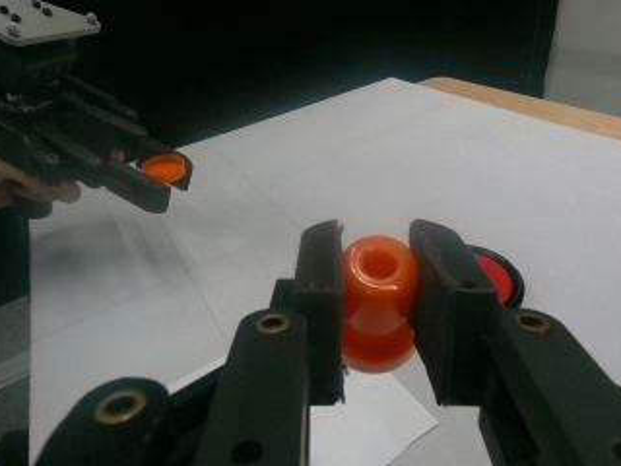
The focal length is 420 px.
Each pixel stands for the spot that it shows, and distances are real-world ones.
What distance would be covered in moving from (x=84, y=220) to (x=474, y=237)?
35.1 cm

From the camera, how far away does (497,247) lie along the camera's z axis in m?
0.285

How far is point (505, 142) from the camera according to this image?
1.339 ft

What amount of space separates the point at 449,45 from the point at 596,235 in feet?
3.084

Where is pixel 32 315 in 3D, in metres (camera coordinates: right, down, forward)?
(-0.197, 0.059, 0.311)

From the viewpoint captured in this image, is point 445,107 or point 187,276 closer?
point 187,276

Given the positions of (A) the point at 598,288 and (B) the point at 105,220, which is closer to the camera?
(A) the point at 598,288

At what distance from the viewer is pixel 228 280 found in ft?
1.005

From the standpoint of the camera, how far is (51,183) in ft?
0.867

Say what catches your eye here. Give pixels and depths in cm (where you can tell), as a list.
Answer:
- orange spool-shaped stamp [377, 296]
- cap [163, 167]: 28.3 cm

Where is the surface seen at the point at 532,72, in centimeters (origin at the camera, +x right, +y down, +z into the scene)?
(77.3, -55.7, 140.8)

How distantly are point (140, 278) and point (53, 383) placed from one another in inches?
3.55

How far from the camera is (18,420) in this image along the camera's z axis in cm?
109.1

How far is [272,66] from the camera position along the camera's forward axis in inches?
31.07

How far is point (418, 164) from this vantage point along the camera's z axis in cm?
40.2

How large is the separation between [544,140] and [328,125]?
239 mm

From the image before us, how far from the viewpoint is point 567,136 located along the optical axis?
39.8 centimetres

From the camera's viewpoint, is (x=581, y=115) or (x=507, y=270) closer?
(x=507, y=270)
